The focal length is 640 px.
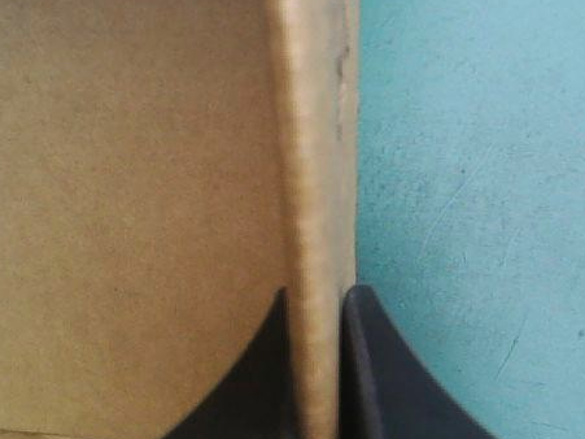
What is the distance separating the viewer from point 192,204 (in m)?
0.179

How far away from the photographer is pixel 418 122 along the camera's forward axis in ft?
1.360

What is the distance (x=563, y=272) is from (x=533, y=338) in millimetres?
43

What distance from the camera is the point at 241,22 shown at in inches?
6.30

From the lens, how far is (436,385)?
0.089 m

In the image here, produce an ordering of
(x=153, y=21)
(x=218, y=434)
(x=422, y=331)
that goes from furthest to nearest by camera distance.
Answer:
(x=422, y=331) > (x=153, y=21) > (x=218, y=434)

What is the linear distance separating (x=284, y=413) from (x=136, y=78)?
0.380ft

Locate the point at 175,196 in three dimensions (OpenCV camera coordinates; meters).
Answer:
(-0.032, -0.006, 0.179)

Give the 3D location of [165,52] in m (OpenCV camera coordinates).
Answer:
(-0.033, -0.044, 0.166)

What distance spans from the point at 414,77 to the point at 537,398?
21.0cm

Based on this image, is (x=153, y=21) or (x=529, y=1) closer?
(x=153, y=21)

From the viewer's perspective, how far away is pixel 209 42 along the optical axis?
0.163 meters

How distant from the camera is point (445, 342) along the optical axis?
1.269 ft

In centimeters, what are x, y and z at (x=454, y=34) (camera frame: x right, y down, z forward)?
(10.9, -12.5, 42.1)

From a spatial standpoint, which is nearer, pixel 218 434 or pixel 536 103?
pixel 218 434

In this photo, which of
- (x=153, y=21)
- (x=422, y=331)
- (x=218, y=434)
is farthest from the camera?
(x=422, y=331)

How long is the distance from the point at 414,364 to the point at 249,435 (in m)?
0.028

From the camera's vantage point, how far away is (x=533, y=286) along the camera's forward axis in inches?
15.06

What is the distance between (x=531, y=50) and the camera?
0.409 meters

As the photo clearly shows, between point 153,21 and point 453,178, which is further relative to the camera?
point 453,178

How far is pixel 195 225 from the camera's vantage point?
18.1 centimetres

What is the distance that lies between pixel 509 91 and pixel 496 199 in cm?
7.2
